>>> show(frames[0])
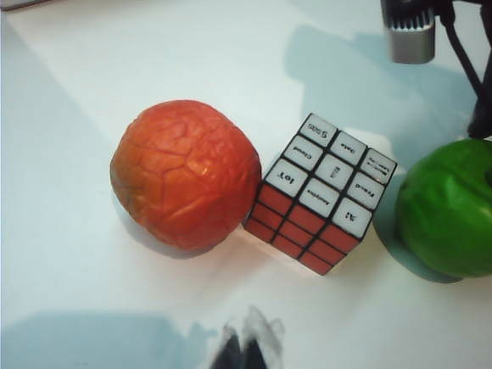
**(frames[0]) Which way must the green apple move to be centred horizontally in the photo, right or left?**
left

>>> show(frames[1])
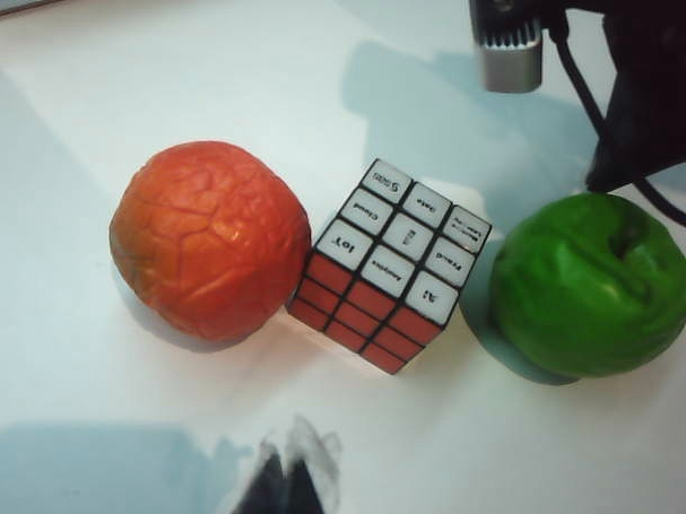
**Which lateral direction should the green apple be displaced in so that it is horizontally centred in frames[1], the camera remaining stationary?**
left

